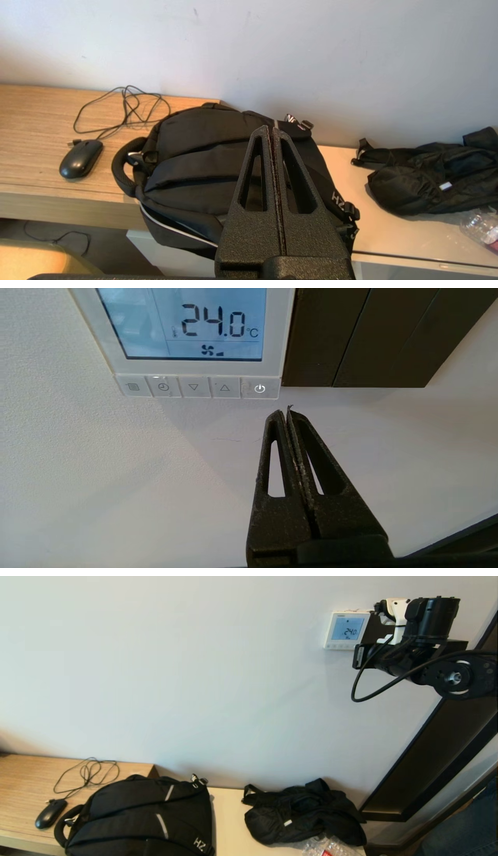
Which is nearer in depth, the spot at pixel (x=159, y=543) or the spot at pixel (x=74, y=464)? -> Should be the spot at pixel (x=74, y=464).
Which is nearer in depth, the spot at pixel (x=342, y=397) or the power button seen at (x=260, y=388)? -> Should be the power button seen at (x=260, y=388).
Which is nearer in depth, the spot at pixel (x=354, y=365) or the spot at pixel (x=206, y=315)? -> Should be the spot at pixel (x=206, y=315).
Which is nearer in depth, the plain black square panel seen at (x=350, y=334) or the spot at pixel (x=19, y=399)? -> Should be the plain black square panel seen at (x=350, y=334).
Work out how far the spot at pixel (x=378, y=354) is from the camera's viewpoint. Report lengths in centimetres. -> 12.2 cm, roughly.
